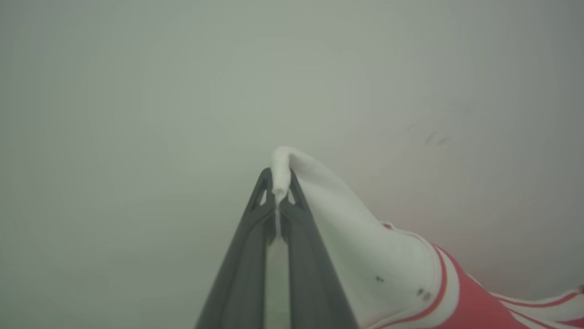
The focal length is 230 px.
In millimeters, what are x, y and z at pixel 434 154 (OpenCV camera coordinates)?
(131, -10, 213)

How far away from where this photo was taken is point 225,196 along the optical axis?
22.2 centimetres

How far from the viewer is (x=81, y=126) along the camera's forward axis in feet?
0.63

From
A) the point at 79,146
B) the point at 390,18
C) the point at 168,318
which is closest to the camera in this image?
the point at 390,18

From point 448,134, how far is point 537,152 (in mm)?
99

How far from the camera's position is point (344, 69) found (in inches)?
7.27

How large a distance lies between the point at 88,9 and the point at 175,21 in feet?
0.22

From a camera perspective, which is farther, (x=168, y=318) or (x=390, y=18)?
(x=168, y=318)

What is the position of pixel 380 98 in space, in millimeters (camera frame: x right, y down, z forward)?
(74, -56, 194)

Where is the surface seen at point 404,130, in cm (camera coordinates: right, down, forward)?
(9.9, -3.0, 20.4)

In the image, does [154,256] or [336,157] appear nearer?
[336,157]

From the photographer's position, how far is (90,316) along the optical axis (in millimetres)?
284

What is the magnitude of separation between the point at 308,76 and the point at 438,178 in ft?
0.52

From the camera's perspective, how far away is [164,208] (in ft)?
0.74

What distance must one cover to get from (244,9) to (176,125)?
0.353ft

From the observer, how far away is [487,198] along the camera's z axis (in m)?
0.23

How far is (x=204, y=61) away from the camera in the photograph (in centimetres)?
17.8

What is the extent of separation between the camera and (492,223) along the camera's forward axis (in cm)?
24.4

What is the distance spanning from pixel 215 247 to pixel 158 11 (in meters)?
0.22

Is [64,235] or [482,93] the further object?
[64,235]

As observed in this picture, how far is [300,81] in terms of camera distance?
0.19 meters

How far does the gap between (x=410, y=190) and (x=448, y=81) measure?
0.337 ft

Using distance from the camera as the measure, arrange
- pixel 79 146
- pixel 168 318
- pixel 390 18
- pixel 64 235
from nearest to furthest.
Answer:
pixel 390 18, pixel 79 146, pixel 64 235, pixel 168 318
